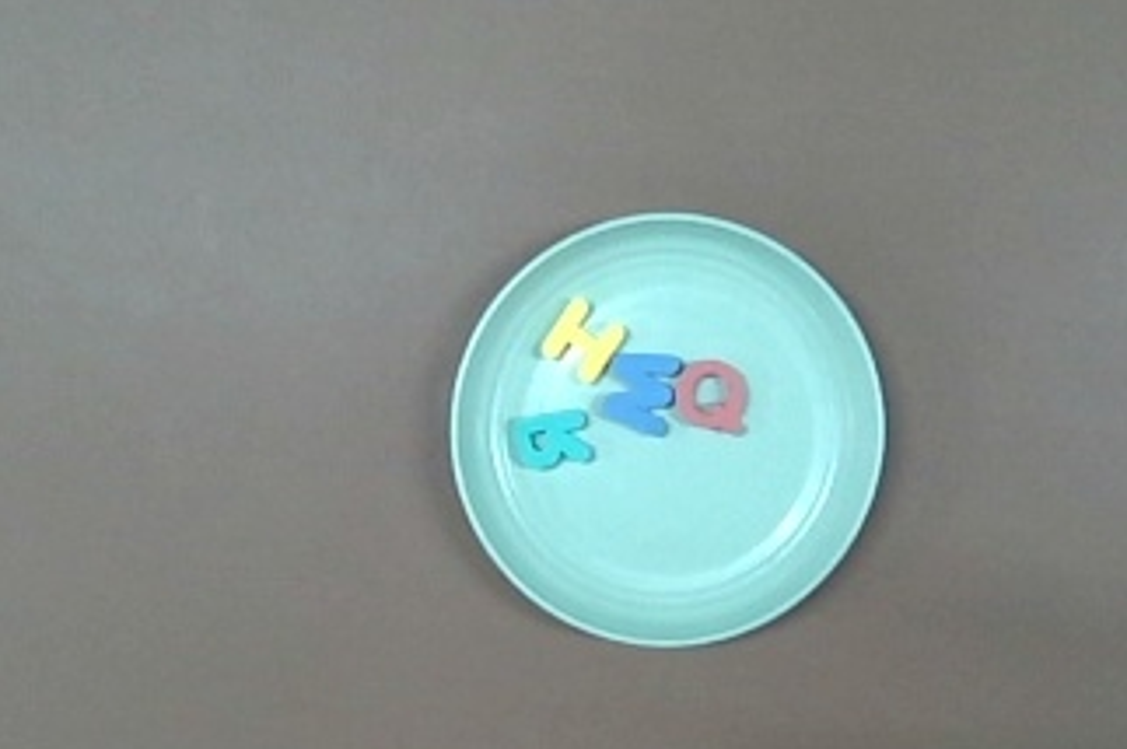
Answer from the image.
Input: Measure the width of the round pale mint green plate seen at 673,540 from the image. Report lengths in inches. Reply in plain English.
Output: Probably around 7.9 inches.
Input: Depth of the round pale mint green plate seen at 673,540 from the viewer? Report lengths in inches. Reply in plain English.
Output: I'd estimate 25.7 inches.
